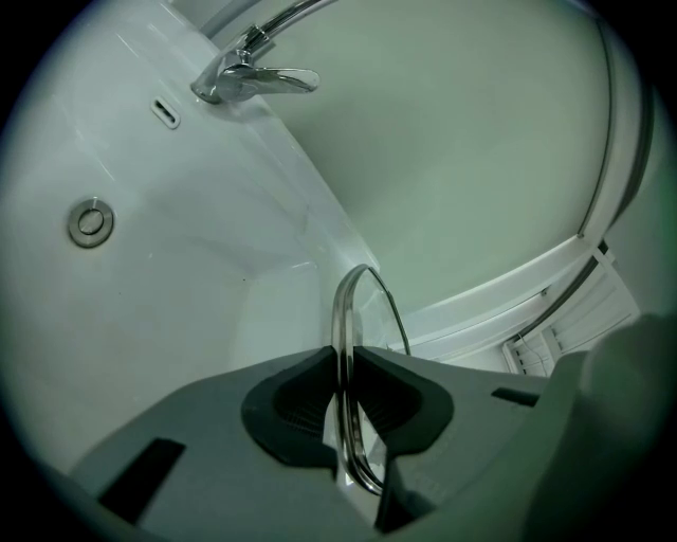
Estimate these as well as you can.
> From where this photo was taken, how far away is point (232, 168)? Roughly is fine.
~16 centimetres
> From where this photo was taken, how far away is point (208, 165)? Roughly is fine.
~14 centimetres
> From where this photo was taken, how far away is point (403, 238)? Roughly is fine.
~58 centimetres
> From where this photo was taken, how far away is point (403, 264)? Roughly is fine.
~69 centimetres
> From where this photo was taken, how far away is point (198, 313)? Roughly is fine.
~17 centimetres
> From where this photo was taken, how far away is point (481, 210)? Roughly is fine.
~49 centimetres
> Distance of point (345, 249) from the lens? Roughly is fine.
~37 centimetres
